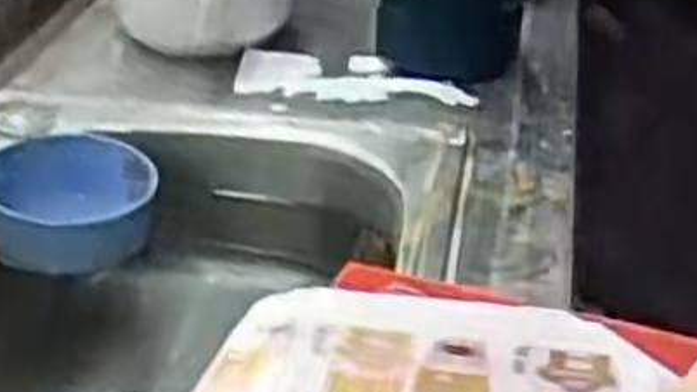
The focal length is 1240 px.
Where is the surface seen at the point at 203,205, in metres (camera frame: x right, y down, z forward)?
(-0.102, 0.006, 0.896)

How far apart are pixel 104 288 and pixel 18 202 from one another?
0.321 ft

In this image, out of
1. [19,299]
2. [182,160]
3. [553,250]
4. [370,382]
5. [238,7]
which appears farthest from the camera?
[238,7]

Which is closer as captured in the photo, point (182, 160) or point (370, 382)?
point (370, 382)

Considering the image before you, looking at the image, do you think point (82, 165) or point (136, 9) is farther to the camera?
point (136, 9)

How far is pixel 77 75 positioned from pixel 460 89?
288 mm

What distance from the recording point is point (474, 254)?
0.72 m

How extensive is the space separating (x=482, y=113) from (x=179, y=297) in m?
0.25

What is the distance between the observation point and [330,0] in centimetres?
108.5

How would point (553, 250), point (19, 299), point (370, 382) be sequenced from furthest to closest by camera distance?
point (19, 299) > point (553, 250) > point (370, 382)

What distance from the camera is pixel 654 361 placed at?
612 millimetres

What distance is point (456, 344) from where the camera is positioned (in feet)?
2.07

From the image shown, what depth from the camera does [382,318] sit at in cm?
64.0

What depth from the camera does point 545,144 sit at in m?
0.84

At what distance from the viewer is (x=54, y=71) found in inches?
37.47

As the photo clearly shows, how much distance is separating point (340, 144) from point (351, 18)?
0.906 ft

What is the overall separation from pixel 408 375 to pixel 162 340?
247 mm

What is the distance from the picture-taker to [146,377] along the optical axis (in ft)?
2.65

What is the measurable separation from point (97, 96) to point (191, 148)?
0.347 feet

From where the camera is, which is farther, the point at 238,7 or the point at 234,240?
the point at 238,7

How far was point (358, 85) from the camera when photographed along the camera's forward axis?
929mm

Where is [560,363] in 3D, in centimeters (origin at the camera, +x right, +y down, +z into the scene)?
(10.4, 8.2, 60.6)

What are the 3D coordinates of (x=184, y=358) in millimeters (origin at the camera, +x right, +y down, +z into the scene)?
(-103, 103, 807)
